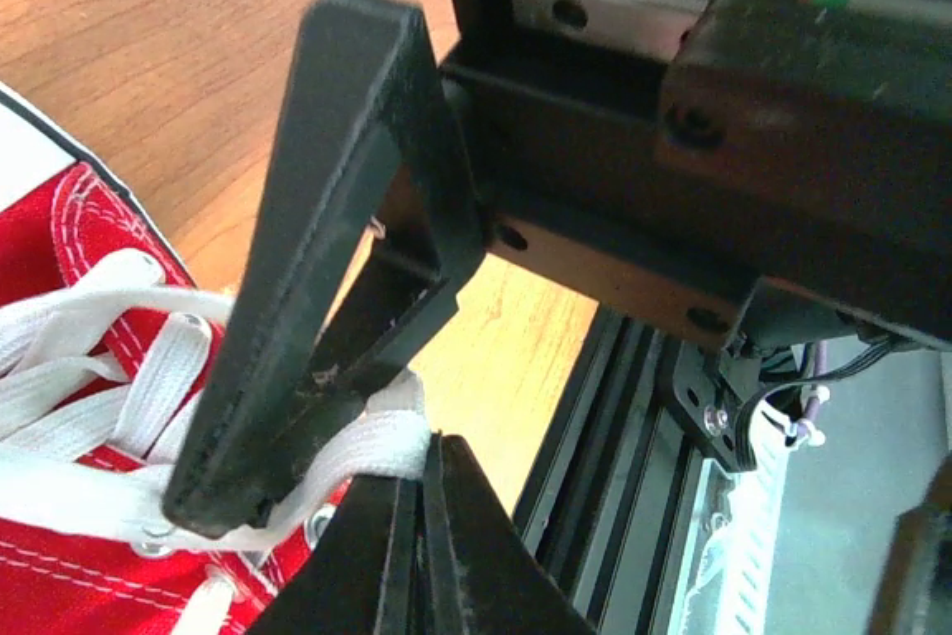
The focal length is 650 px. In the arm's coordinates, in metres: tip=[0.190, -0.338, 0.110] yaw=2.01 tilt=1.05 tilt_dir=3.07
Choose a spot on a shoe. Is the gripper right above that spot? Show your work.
Shoe: pixel (35, 349)
Where the gripper would land: (173, 499)
Error right in the picture ≈ -0.047 m
Error up in the picture ≈ 0.020 m
Picture right, in the arm's axes = (cos(yaw), sin(yaw)) = (cos(2.01), sin(2.01)) = (-0.425, 0.905)
Picture up, in the arm's axes = (-sin(yaw), cos(yaw)) = (-0.905, -0.425)
Move = error right · picture right + error up · picture up = -0.047 · (-0.425, 0.905) + 0.020 · (-0.905, -0.425) = (0.002, -0.051) m
Goal = tip + move = (0.190, -0.338) + (0.002, -0.051) = (0.192, -0.389) m
Distance to move = √(0.002² + (-0.051)²) = 0.051 m
Lined up (within 0.02 m)? 0.051 ≥ 0.02, so no
